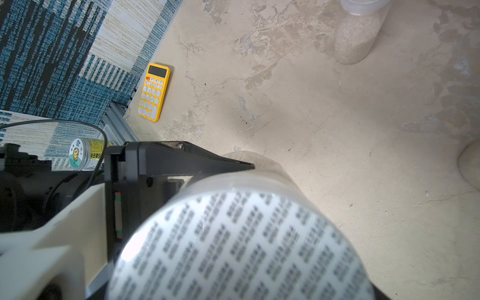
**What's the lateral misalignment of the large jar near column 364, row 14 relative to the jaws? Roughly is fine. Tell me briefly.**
14 cm to the right, approximately.

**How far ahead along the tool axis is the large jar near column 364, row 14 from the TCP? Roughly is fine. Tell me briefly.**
Roughly 17 cm ahead of the tips.

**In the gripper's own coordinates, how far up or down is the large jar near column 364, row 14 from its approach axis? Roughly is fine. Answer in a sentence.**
Move 13 cm up.

